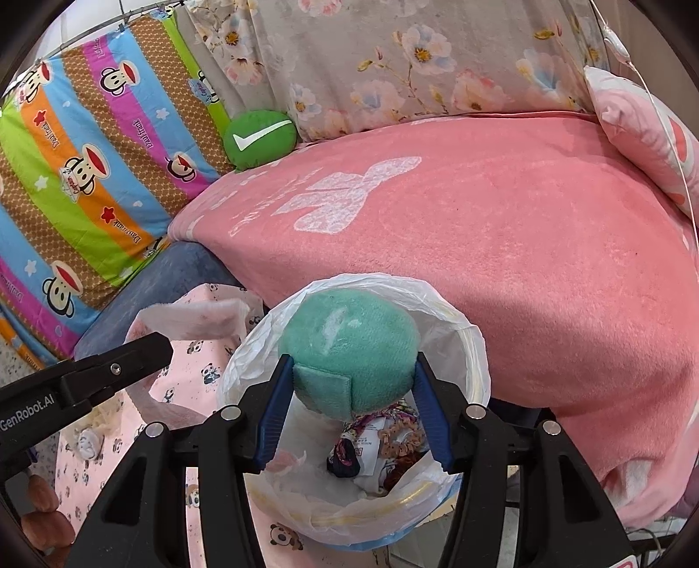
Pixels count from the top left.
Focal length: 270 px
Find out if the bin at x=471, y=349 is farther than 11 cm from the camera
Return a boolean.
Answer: true
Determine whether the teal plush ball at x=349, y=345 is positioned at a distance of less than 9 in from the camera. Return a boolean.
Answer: true
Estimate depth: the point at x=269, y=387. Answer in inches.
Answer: 3.6 in, roughly.
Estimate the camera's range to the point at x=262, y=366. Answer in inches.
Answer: The depth is 10.7 in.
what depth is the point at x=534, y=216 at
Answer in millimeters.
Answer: The point at x=534, y=216 sits about 246 mm away.
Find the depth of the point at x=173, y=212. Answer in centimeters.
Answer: It's about 96.0 cm away.
